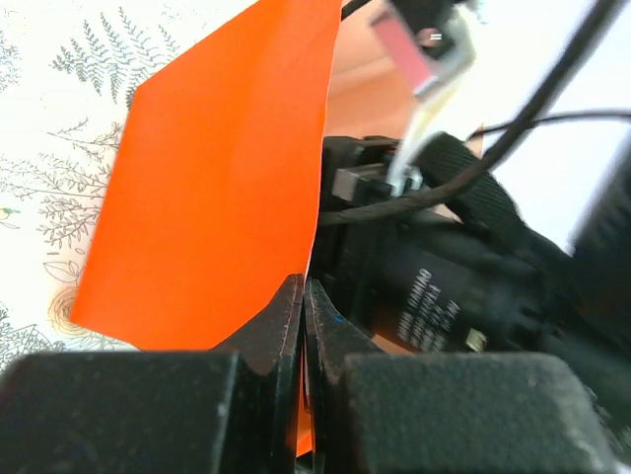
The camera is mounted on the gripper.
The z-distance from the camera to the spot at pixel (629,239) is 3in.
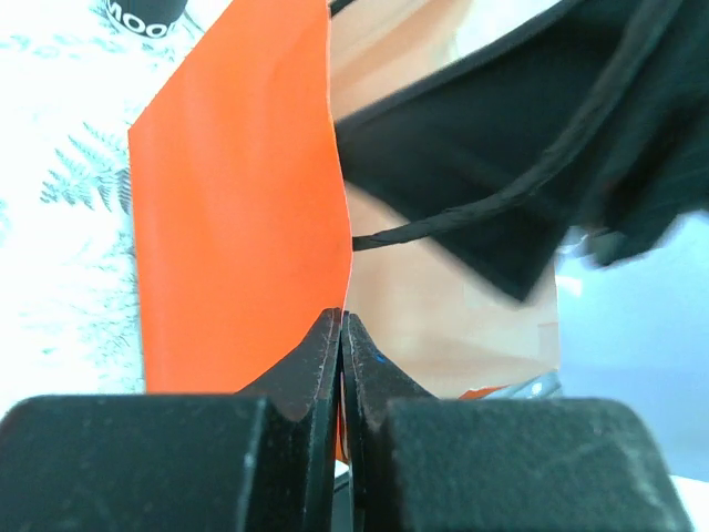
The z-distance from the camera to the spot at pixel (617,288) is 22in.
